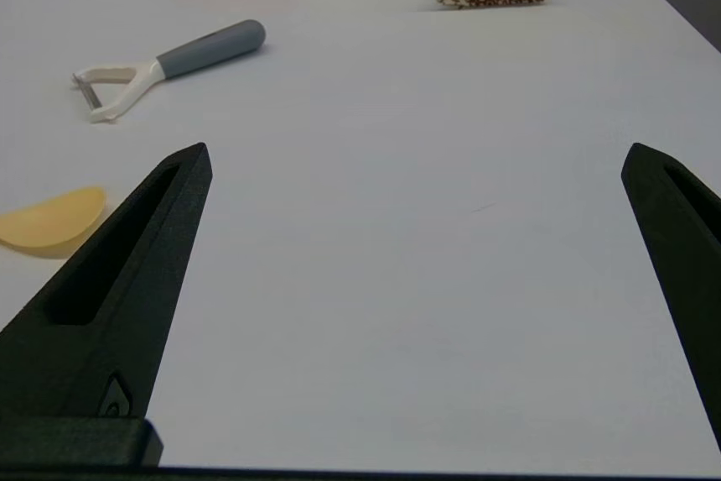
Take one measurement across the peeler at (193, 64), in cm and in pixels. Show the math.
Real size: about 13.2 cm
Endpoints: (84, 98), (261, 44)
Apparent size = sqrt((261 - 84)^2 + (98 - 44)^2) = 185 px
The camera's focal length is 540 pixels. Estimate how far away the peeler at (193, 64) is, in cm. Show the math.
Depth = focal length * real size / apparent size = 540 * 13.2 / 185 = 38.5 cm
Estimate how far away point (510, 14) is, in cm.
47.1
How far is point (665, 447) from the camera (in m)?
0.18
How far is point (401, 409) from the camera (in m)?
0.19
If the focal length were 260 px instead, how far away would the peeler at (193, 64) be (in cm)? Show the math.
Depth = focal length * real size / apparent size = 260 * 13.2 / 185 = 18.6 cm
